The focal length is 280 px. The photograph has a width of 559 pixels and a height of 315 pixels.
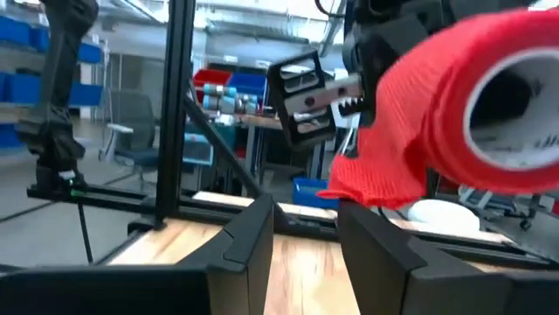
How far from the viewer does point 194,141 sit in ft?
7.026

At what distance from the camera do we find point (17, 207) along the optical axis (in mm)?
2109

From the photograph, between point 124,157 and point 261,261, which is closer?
point 261,261

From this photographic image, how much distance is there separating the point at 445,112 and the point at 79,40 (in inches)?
26.66

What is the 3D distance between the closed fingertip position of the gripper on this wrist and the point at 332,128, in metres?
0.083

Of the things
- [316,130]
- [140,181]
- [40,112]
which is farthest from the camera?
[140,181]

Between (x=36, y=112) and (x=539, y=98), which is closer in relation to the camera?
(x=539, y=98)

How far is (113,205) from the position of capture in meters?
0.534

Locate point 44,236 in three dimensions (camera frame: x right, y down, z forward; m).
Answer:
(-1.551, 0.510, 1.821)

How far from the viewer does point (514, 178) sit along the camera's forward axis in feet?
0.244

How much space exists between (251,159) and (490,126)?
2311 mm

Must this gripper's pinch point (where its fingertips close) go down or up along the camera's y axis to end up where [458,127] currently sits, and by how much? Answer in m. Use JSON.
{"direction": "up", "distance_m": 0.026}

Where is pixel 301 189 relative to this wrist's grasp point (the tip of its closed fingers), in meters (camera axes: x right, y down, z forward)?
(0.129, 0.197, 1.866)

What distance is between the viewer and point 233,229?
2.94 inches

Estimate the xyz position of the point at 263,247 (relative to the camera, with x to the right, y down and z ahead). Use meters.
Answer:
(-0.005, 0.024, 0.076)

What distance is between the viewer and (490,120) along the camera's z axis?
96 mm

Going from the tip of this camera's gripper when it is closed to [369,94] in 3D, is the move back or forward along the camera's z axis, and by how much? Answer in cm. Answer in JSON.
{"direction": "forward", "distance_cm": 5.0}

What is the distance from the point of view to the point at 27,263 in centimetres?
154.3

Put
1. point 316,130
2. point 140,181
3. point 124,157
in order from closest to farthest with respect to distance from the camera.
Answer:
point 316,130
point 124,157
point 140,181

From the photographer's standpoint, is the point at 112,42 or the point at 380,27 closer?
the point at 380,27

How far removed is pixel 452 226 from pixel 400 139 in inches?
67.52

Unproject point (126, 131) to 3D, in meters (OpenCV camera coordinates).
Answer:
(-1.327, -0.229, 2.384)

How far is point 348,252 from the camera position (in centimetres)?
9.1

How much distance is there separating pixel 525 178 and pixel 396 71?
0.049 metres

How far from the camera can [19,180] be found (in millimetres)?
2643

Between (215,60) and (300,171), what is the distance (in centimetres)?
218.6

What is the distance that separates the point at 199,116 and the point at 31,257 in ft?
5.945
